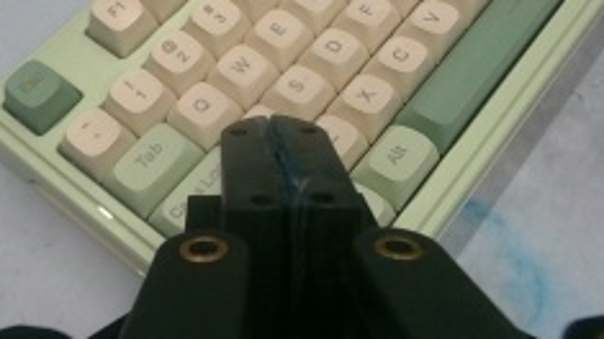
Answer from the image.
Which way does the keyboard @ (381,14) have to go in the picture to reach the Ctrl key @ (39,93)? Up or down? Return JSON.
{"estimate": "down"}
Going by the photo, to move the Ctrl key to where the green space bar is, would you go right or left? Return JSON.
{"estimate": "right"}
Ignoring horizontal offset, is the green space bar down or up from the keyboard @ (381,14) in the frame? Return JSON.
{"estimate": "down"}
To place the Ctrl key at the keyboard @ (381,14), which direction across the image would it travel, left or right? Return JSON.
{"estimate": "right"}
Assess: is the Ctrl key too wide for a finger spread of 0.009 m? Return JSON.
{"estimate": true}
